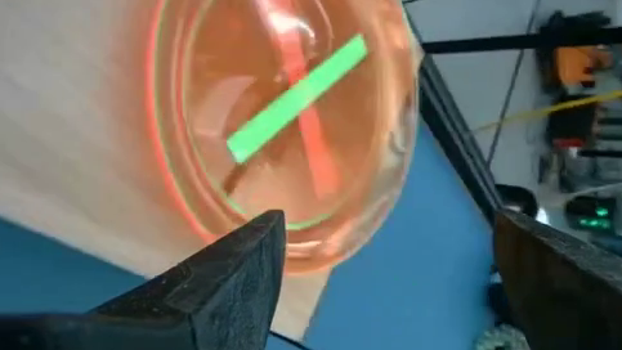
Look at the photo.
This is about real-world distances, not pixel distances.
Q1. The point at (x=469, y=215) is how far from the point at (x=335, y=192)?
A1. 29.2 centimeters

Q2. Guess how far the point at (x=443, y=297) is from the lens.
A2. 42.6 centimeters

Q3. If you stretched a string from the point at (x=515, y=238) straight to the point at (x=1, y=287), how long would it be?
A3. 17.3 centimeters

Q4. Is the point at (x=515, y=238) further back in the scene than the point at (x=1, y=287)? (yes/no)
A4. no

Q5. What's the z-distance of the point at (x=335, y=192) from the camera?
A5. 21.7 centimeters

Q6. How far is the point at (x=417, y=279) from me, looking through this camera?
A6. 38.2 centimeters

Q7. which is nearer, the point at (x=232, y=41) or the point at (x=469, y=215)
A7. the point at (x=232, y=41)

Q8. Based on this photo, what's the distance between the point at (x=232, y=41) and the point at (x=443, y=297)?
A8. 36.0 centimeters

